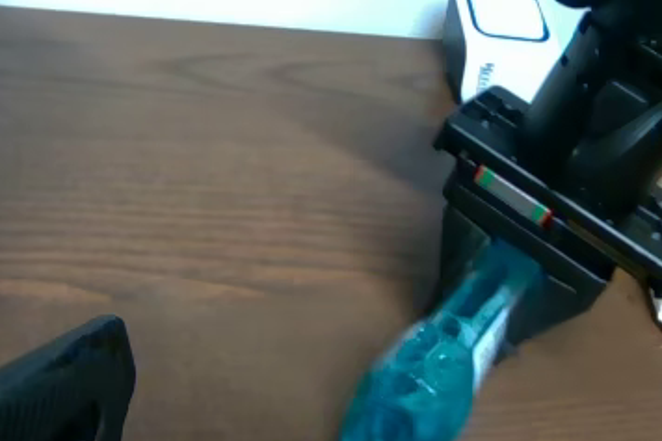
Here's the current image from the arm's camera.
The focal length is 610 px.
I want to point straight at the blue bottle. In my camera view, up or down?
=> down
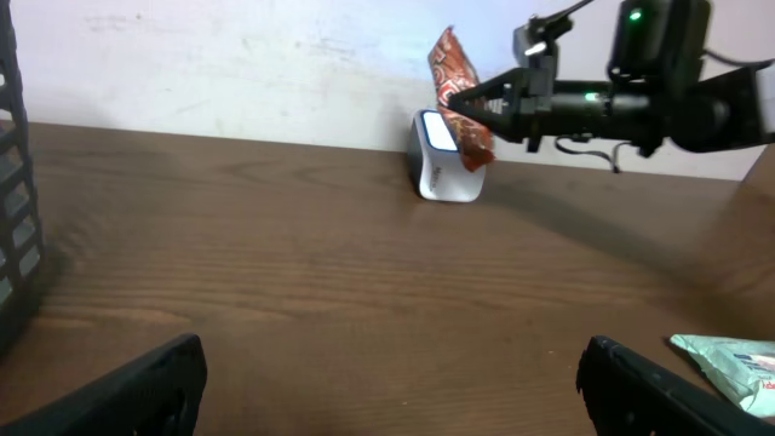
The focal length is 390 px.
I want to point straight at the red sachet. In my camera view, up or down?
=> up
